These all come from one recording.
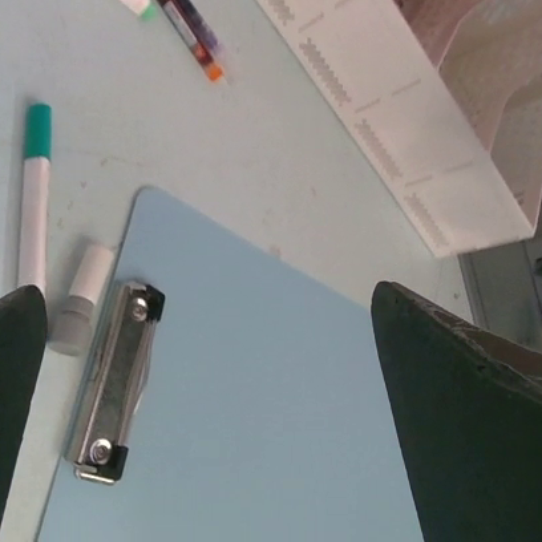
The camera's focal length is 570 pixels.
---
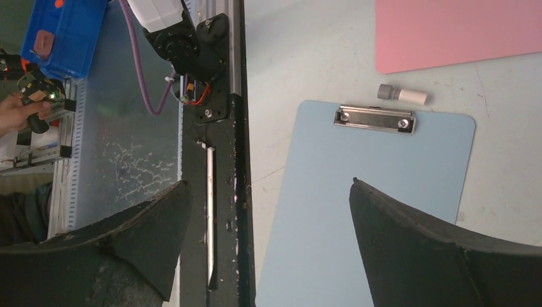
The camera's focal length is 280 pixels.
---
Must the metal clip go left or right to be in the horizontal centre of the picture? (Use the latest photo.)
left
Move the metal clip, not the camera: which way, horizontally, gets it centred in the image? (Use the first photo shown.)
right
